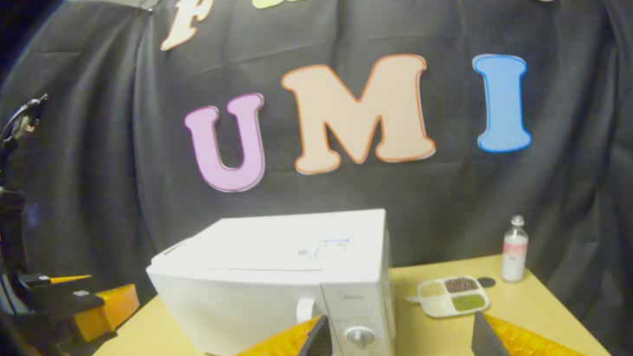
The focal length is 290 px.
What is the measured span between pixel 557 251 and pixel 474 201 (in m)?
0.39

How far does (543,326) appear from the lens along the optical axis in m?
0.33

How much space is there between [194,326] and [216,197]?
0.50 meters

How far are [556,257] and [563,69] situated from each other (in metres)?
0.69

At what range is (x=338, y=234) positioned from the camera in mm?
484

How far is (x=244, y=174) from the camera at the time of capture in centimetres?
81.2

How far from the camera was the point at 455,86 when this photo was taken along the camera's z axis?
595 mm

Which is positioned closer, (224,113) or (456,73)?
(456,73)

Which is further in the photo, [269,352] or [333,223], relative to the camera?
[333,223]

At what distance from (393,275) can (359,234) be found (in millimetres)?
334

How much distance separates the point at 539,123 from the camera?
21.91 inches

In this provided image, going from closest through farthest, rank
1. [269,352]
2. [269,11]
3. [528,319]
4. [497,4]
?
[269,352] → [528,319] → [497,4] → [269,11]

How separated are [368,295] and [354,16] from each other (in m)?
0.74

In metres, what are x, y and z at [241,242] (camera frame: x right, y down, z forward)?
(-0.152, 0.135, 0.519)

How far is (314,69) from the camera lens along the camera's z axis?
26.75 inches

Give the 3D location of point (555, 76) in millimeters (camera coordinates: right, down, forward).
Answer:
(611, -352, 508)

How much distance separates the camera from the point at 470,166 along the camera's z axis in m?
0.64

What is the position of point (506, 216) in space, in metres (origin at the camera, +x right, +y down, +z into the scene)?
(0.515, 0.114, 0.630)

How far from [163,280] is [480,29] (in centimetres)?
95.2

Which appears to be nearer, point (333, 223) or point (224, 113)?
point (333, 223)

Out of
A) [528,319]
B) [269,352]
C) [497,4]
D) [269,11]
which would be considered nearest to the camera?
[269,352]

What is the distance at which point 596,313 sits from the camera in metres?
0.50

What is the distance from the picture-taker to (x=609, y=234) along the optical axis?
49.7 cm
